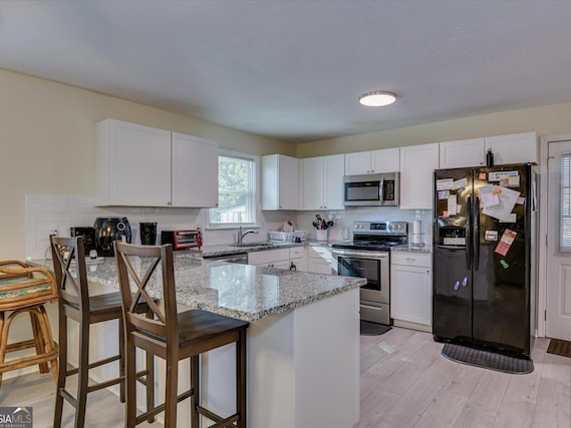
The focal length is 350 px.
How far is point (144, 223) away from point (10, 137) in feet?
4.11

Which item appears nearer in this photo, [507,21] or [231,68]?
[507,21]

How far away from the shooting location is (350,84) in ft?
9.85

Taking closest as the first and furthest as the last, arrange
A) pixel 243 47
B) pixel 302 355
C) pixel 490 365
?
pixel 302 355, pixel 243 47, pixel 490 365

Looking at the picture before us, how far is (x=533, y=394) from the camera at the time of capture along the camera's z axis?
2.45m

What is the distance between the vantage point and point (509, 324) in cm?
309

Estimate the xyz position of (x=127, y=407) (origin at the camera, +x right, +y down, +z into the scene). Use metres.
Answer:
(-0.68, 0.83, 1.52)

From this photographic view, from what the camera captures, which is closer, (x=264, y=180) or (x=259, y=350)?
(x=259, y=350)

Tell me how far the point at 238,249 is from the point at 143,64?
198 centimetres

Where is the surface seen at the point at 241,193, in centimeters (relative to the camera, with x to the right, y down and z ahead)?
(-59, -27, 475)

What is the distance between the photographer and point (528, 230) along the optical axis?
300 centimetres

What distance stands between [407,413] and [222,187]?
3193 mm

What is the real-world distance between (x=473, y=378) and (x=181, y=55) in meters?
3.24

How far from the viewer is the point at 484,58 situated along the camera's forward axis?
2.48 meters

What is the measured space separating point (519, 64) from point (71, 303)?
3372mm

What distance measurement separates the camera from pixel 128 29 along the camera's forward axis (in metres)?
2.14

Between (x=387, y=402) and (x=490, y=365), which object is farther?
(x=490, y=365)

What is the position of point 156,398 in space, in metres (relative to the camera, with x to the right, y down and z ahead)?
(-0.79, 1.13, 2.16)

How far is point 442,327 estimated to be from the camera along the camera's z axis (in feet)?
11.3

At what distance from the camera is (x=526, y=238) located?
301 centimetres

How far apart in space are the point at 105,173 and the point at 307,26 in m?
2.17

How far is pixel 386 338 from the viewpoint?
3604 mm

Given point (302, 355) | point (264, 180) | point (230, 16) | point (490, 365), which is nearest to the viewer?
point (302, 355)
